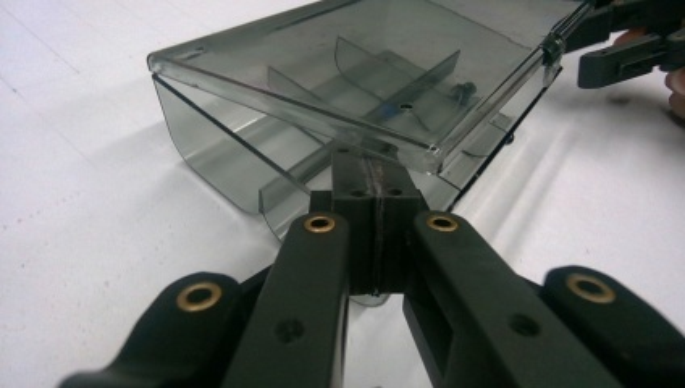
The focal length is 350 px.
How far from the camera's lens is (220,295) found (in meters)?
0.06

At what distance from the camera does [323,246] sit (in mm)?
73

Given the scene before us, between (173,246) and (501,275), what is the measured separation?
7.38 inches

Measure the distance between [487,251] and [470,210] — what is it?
0.664 feet

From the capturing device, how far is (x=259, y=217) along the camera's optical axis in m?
0.22

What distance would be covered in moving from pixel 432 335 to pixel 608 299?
34 mm

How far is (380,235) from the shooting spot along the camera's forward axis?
9.0 cm

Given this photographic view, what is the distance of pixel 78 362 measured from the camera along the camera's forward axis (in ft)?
0.52

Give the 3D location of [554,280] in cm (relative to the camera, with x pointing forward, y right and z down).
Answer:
(6.5, 4.0, 1.6)

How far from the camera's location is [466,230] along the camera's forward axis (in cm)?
8.0

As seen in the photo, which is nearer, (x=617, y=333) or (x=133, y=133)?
(x=617, y=333)

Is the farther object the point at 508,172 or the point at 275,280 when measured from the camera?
the point at 508,172

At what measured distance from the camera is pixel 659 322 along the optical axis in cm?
5.6

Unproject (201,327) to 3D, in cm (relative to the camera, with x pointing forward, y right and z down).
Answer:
(5.5, -2.2, 2.1)

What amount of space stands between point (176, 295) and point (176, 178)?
192mm

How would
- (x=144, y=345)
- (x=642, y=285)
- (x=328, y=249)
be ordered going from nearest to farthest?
(x=144, y=345) < (x=328, y=249) < (x=642, y=285)

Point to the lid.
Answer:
(356, 80)

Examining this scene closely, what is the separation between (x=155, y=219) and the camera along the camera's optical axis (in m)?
0.21
